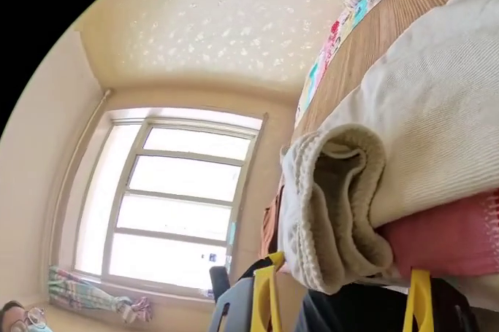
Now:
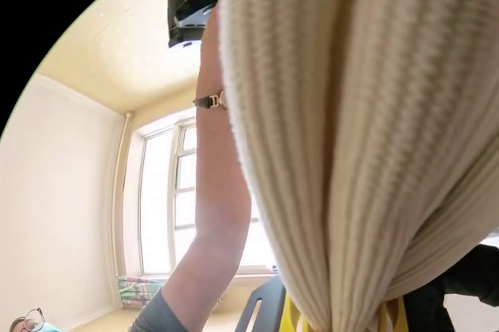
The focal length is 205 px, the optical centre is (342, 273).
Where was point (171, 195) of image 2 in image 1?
[120, 193]
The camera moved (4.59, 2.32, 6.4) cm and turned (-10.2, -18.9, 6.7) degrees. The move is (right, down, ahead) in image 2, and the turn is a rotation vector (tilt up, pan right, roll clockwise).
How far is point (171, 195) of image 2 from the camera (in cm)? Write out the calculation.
Match in image 1: (120, 193)
Lens distortion: too large to triangulate
Depth by eye ≈ 201.6 cm
